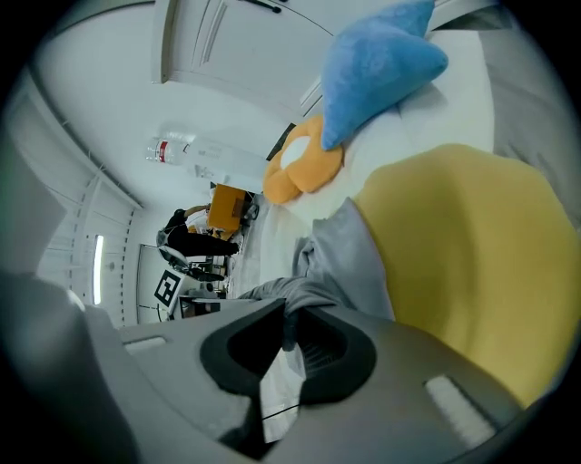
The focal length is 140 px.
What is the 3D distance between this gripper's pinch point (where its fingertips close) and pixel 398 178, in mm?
172

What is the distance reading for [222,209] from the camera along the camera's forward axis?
1510mm

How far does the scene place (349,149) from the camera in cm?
25.7

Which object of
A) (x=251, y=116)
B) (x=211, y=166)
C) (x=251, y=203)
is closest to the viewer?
(x=251, y=116)

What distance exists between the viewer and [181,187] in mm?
1804

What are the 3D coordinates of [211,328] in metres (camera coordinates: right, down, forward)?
(-0.042, 0.050, 0.057)

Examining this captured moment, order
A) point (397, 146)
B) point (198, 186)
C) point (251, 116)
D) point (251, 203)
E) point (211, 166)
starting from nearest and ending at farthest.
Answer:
point (397, 146) < point (251, 116) < point (211, 166) < point (251, 203) < point (198, 186)

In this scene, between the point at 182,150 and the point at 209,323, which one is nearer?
the point at 209,323

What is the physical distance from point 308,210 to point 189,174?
139.1 cm

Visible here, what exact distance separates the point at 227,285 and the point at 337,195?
121.98 inches

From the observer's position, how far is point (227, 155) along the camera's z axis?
108.9cm

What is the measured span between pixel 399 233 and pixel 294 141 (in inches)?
15.04

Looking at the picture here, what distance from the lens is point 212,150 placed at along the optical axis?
1019 mm

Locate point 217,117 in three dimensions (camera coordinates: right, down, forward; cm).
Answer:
(-57.0, -89.2, 78.9)

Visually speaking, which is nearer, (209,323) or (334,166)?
(209,323)

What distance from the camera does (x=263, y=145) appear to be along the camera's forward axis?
111.0 centimetres

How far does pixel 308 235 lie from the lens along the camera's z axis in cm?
31.6

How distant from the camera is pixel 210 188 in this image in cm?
188.7

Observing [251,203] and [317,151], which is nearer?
[317,151]

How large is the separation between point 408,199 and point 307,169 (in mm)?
216

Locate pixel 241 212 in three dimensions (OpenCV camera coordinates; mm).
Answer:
(-594, -244, 1544)

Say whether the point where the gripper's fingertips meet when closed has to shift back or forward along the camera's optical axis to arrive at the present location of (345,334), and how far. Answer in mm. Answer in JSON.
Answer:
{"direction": "back", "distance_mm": 51}

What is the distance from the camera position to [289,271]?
322 mm

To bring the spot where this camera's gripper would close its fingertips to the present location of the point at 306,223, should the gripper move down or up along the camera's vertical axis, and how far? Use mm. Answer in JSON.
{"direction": "up", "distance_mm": 77}

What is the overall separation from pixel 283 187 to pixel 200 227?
3379 mm

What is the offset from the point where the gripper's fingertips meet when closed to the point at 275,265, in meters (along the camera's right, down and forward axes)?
(-0.038, 0.038, 0.266)
